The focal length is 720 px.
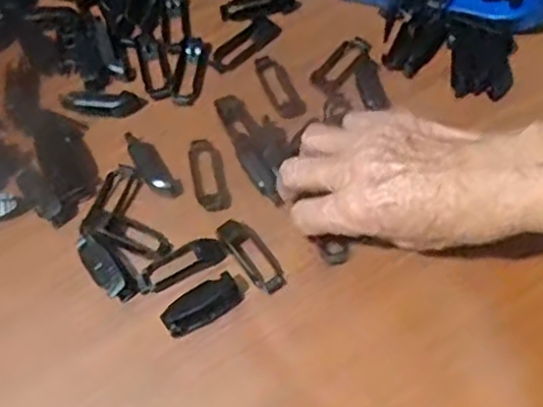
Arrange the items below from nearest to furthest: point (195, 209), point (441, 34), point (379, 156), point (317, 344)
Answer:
point (379, 156), point (317, 344), point (195, 209), point (441, 34)

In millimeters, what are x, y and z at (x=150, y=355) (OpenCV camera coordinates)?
(-71, 89, 424)

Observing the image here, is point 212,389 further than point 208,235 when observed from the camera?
No

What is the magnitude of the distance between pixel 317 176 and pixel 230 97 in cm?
13.2

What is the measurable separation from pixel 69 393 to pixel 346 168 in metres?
0.208

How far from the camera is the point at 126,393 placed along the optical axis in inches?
16.35

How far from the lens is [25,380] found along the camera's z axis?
0.433 m

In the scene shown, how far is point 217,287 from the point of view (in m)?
0.430

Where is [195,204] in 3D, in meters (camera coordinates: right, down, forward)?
(-0.050, 0.000, 0.475)

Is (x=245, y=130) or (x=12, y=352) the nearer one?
(x=12, y=352)

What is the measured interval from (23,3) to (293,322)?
0.351 m

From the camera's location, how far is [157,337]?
429mm

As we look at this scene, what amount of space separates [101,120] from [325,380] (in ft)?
0.802

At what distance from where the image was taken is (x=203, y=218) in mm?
469

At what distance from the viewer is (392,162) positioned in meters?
0.379

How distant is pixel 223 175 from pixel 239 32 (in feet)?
0.419

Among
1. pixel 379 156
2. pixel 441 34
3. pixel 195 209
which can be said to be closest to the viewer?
pixel 379 156

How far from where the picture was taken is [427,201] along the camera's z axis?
1.200 ft

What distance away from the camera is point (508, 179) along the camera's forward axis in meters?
0.347

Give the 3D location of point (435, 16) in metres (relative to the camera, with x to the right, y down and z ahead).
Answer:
(0.120, -0.137, 0.524)

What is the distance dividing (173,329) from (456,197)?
18.5 cm

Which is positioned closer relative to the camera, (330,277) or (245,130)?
(330,277)

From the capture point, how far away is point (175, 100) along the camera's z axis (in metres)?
0.518
